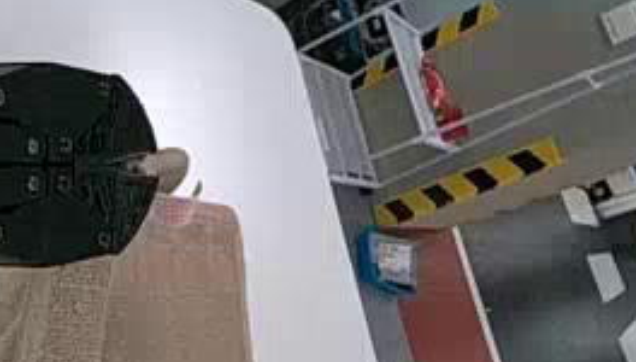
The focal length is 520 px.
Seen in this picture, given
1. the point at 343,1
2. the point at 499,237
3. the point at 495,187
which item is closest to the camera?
the point at 495,187

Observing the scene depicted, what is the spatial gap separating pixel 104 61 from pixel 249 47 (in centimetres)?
17.4

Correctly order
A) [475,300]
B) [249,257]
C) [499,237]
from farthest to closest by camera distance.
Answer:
1. [499,237]
2. [475,300]
3. [249,257]

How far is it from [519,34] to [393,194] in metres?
0.80

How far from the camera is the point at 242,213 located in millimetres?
434

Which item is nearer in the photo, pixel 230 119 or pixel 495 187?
pixel 230 119

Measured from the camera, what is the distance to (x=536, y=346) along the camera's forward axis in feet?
11.32

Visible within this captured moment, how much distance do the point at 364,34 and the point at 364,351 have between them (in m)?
2.10

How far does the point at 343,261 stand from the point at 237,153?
0.15 m

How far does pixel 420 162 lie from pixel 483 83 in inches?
15.75

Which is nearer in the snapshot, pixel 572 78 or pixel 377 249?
pixel 572 78

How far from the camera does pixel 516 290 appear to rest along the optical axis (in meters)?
3.54

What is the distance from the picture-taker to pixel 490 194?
215.6 centimetres

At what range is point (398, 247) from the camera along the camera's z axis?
208.4 centimetres

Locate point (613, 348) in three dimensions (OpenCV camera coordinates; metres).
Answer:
(2.967, 1.683, 5.188)

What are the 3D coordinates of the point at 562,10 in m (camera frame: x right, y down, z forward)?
(0.900, -0.626, 1.870)

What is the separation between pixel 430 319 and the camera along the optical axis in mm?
2448

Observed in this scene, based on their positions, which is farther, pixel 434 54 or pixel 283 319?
pixel 434 54

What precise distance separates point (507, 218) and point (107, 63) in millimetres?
3969

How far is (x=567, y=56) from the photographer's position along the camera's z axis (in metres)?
1.85

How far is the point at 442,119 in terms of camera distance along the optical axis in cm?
189.7

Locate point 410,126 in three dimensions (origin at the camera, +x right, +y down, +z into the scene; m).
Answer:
(0.395, -0.232, 2.207)

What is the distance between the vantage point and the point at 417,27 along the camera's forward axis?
7.348 ft
